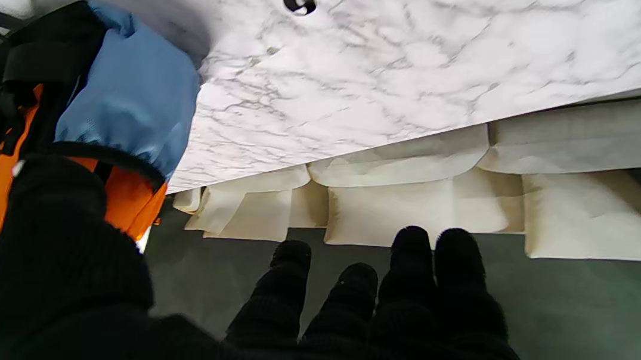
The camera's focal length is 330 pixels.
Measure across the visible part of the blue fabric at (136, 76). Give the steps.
Actual size ≈ 9.7 cm
Endpoints: (118, 149), (149, 28)
Size in the image = √((149 − 118)² + (149 − 28)²) = 125 px
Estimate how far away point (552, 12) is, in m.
0.244
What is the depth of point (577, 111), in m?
0.570
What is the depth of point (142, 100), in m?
0.239
